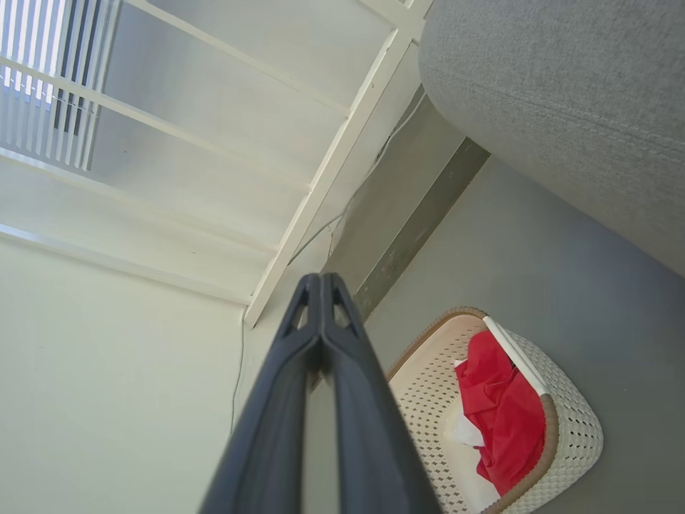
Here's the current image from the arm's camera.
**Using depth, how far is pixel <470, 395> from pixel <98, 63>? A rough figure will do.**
around 91 cm

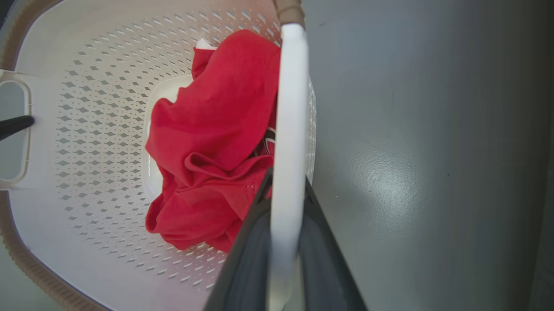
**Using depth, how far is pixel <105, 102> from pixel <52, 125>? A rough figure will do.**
around 6 cm

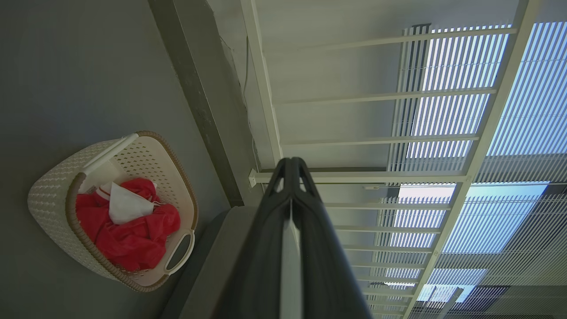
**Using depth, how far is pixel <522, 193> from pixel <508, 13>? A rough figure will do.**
around 91 cm

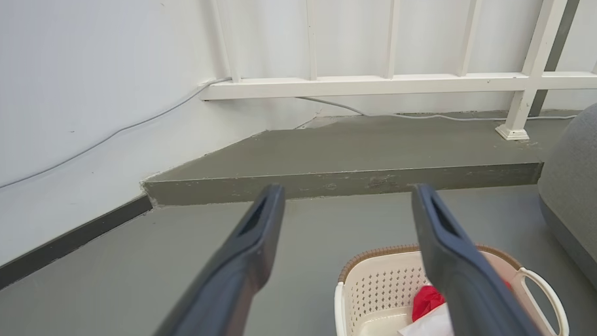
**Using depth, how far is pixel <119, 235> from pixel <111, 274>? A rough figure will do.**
around 12 cm

